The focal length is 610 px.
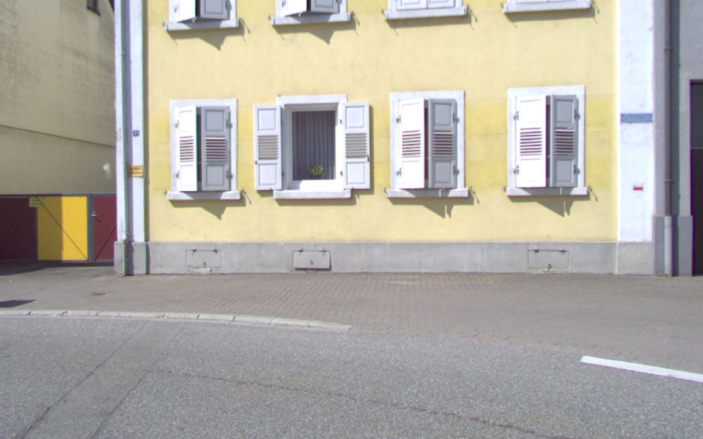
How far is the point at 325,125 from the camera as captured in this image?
1153 centimetres

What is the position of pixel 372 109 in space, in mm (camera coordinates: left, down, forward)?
(-379, -1914, 10848)

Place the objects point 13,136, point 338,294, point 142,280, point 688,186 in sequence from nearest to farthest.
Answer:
point 338,294 < point 688,186 < point 142,280 < point 13,136

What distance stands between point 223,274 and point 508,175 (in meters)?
5.35

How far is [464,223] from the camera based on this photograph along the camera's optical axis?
10.7 metres

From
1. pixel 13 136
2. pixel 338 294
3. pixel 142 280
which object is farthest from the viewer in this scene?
pixel 13 136

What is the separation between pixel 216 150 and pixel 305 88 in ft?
6.42

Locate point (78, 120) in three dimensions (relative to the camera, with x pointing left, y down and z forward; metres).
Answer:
(7.79, -2.73, 17.00)

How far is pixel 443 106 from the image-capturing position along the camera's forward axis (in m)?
10.6

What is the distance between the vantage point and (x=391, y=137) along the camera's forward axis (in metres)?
10.8

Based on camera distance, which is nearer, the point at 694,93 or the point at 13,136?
the point at 694,93

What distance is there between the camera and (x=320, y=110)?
11117 millimetres

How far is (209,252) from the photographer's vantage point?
11156mm

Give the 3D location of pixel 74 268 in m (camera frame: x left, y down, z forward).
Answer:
(6.13, 1.06, 13.28)

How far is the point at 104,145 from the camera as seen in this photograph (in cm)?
1857

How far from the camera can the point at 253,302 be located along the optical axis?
874 cm

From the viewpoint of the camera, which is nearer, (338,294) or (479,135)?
(338,294)

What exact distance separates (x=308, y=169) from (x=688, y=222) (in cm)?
655

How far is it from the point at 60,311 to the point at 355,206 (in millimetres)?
5052

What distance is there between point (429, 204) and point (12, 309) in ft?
22.2

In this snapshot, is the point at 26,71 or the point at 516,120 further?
the point at 26,71

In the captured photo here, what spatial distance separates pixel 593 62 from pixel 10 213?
1190cm

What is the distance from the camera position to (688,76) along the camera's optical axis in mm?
10190
